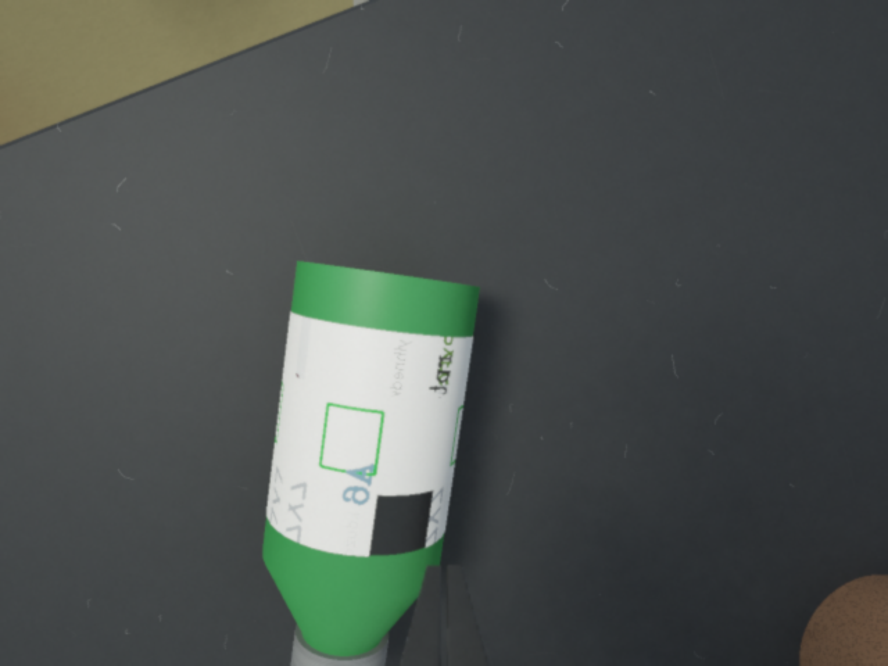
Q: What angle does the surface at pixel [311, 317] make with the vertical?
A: 42 deg
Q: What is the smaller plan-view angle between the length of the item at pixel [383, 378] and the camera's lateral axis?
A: 82 deg
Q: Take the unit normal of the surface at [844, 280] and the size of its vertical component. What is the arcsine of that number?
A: 90 deg
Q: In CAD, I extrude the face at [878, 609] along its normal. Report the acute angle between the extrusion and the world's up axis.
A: 88 deg
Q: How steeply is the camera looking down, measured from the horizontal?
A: 81 deg
